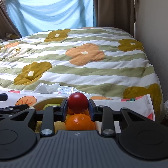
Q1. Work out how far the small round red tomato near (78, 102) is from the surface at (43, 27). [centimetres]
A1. roughly 156.6 centimeters

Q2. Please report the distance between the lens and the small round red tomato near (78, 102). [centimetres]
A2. roughly 13.1 centimeters

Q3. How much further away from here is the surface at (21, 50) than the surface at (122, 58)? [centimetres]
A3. roughly 21.0 centimeters

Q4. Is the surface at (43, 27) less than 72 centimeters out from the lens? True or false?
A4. false

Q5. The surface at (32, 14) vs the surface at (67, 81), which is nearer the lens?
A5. the surface at (67, 81)

